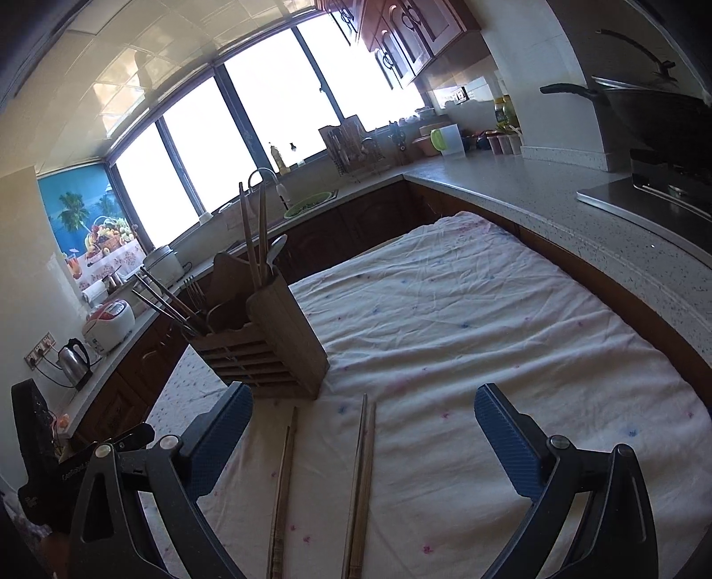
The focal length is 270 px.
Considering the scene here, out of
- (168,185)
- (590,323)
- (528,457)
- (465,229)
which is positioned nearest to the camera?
(528,457)

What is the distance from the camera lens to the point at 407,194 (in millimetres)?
1238

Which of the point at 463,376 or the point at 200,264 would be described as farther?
the point at 200,264

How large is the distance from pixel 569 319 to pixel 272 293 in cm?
31.4

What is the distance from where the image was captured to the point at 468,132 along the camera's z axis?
1325 mm

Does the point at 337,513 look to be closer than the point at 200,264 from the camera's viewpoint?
Yes

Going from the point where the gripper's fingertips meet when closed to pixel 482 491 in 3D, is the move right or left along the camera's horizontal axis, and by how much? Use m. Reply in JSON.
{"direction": "right", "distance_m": 0.084}

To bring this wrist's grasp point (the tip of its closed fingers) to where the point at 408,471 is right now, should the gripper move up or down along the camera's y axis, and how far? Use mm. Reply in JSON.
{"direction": "down", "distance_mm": 95}

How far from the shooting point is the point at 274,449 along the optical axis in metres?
0.256

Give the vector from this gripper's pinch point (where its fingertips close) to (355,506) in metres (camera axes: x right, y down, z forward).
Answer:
(-0.006, 0.122, 0.046)

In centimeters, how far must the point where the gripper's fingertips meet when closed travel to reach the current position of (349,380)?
18.2

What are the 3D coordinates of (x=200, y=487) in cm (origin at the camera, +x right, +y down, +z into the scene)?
(-4.9, 5.6, 6.0)

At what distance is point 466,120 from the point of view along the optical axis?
1273 mm

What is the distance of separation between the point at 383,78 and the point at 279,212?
4.011 ft

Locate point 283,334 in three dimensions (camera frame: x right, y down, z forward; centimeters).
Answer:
(-8.1, 2.9, 27.6)

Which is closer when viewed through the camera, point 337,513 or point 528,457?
point 528,457

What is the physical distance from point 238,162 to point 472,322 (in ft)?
6.903

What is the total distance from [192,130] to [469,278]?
2.336m

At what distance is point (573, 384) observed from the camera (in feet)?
0.576

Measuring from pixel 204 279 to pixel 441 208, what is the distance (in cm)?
130.4

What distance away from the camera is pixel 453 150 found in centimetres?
102.5

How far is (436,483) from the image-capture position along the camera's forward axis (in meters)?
0.170

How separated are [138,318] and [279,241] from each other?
5.497 feet

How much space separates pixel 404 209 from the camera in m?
1.278

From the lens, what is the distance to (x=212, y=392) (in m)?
0.395

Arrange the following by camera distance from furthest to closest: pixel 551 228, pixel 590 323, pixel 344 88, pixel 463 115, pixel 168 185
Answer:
1. pixel 168 185
2. pixel 344 88
3. pixel 463 115
4. pixel 551 228
5. pixel 590 323

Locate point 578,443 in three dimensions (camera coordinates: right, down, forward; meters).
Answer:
(0.161, 0.102, 0.136)
